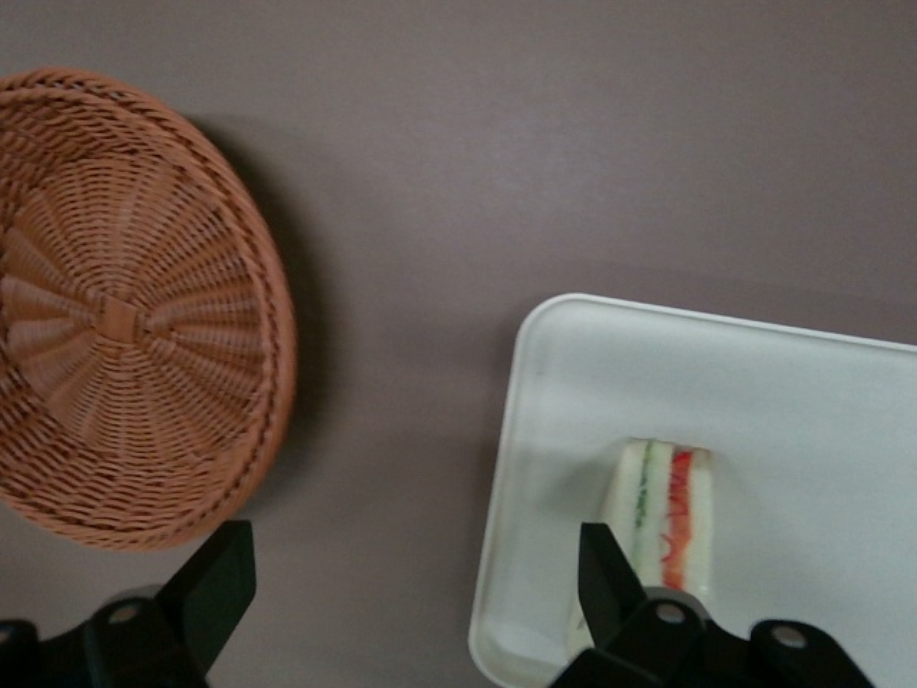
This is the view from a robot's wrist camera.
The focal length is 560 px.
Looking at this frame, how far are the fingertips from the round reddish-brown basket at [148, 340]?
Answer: Roughly 11.4 inches.
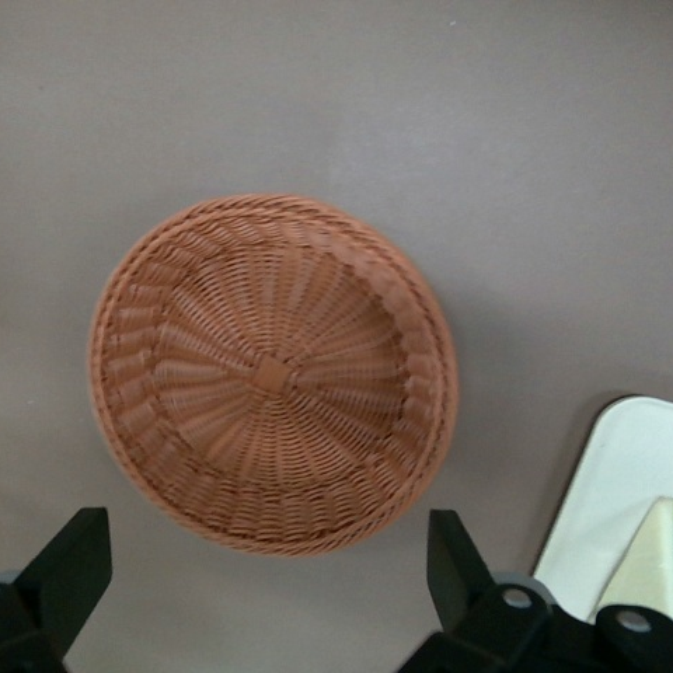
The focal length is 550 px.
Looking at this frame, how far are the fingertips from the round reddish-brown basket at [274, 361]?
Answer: Roughly 11.5 inches.
